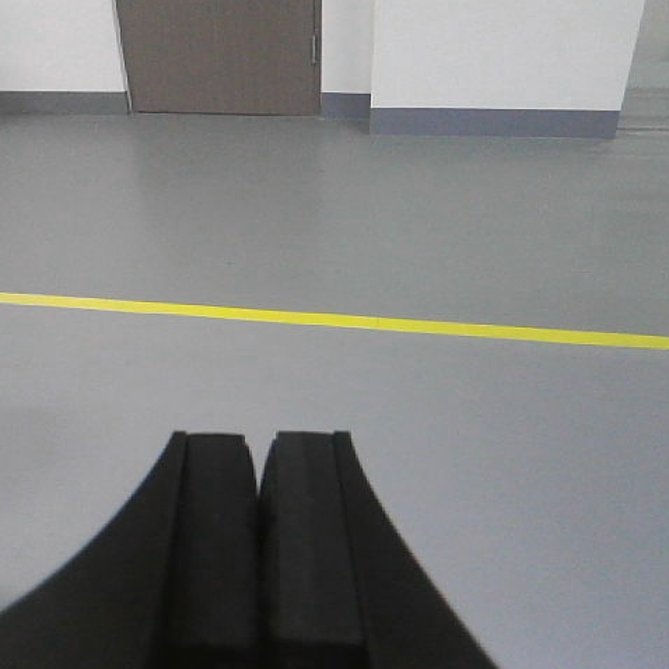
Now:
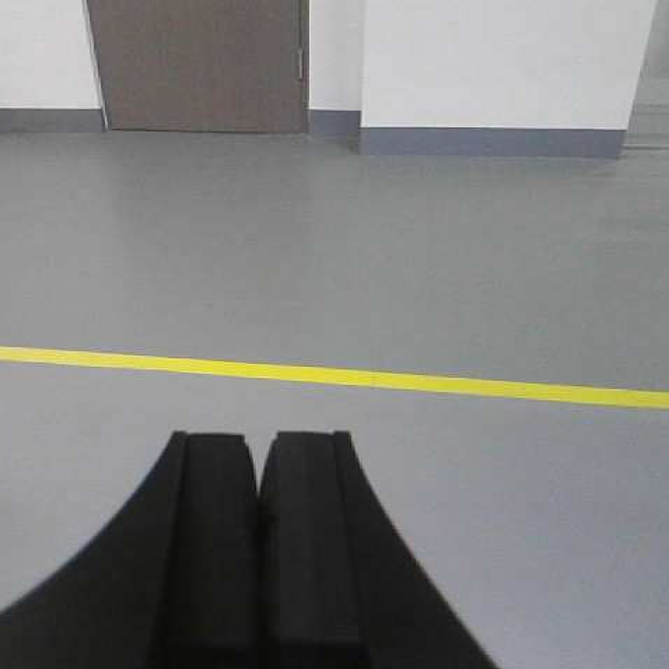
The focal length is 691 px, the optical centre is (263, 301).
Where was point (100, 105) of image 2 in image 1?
[125, 89]
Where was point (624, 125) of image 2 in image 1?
[618, 107]
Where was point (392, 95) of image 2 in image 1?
[400, 78]
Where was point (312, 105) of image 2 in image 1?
[325, 88]
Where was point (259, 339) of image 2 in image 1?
[274, 290]
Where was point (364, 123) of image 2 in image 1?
[374, 105]
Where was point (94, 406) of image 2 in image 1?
[127, 343]
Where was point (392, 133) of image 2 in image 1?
[400, 114]
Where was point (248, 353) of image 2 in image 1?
[264, 302]
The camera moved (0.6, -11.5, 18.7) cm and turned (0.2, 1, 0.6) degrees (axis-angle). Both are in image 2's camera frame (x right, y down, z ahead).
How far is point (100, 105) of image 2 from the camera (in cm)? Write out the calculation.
Same point in image 1: (125, 89)
Lens distortion: small
With the camera's turn undone = (125, 89) rotated by (-0.2, -1, -0.6) degrees = (110, 92)
Parallax in y = 92 - 105 = -13 px
Pixels from centre = 92 - 301 = -209 px
Depth = (focal length * move down - pixels from centre * move ahead) / parallax = (691 * (-11.5) - (-209) * 18.7) / (-13) = (-7946.5 - (-3908.3)) / (-13) = -4038.2 / (-13) = 310.6 cm
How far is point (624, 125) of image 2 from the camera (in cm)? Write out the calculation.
Same point in image 1: (618, 107)
Lens distortion: small
With the camera's turn undone = (618, 107) rotated by (-0.2, -1, -0.6) degrees = (601, 108)
Parallax in x = 601 - 624 = -23 px
Pixels from centre = 601 - 263 = 338 px
Depth = (focal length * move right - pixels from centre * move ahead) / parallax = (691 * 0.6 - 338 * 18.7) / (-23) = (414.6 - 6320.6) / (-23) = -5906 / (-23) = 256.8 cm
